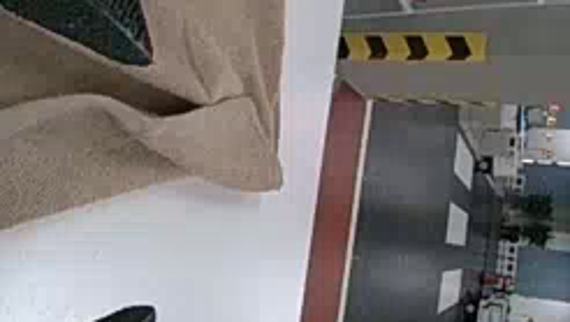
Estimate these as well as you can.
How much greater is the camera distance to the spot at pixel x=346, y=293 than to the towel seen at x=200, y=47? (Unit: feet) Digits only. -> 9.1
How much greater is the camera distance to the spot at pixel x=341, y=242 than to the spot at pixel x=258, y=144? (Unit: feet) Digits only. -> 8.5
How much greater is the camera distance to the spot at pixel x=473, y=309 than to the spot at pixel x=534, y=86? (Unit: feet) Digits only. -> 22.6
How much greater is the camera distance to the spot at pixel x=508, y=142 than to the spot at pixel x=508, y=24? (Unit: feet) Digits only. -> 20.2
